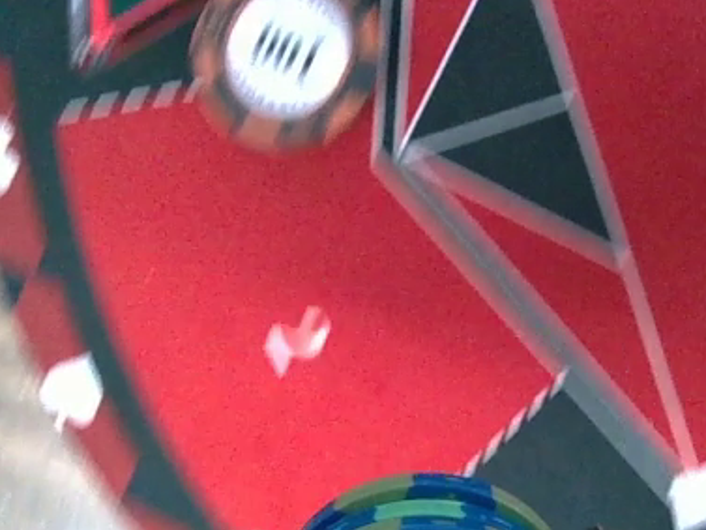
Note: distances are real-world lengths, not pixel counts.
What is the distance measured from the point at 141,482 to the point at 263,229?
0.228ft

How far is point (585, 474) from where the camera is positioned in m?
0.17

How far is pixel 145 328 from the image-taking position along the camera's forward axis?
0.18m

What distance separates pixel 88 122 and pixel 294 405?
8.4 cm

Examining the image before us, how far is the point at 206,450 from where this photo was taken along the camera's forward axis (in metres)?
0.18

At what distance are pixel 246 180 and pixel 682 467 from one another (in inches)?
4.96

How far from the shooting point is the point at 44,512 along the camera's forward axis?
186 millimetres

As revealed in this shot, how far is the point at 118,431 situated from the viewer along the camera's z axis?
182 millimetres

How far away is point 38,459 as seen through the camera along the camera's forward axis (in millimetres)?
186

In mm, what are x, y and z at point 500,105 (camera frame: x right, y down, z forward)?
(35, -37, 172)

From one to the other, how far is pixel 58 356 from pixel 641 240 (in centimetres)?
14.4

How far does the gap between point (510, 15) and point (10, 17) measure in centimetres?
11.8

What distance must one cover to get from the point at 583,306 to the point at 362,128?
67mm

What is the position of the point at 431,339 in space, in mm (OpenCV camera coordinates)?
(19, 18, 174)

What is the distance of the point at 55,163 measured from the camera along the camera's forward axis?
0.598 feet

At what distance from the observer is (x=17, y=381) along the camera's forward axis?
7.35 inches

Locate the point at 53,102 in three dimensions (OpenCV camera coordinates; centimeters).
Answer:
(-7.1, -3.9, 18.2)

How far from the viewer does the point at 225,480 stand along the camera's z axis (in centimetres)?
17.9
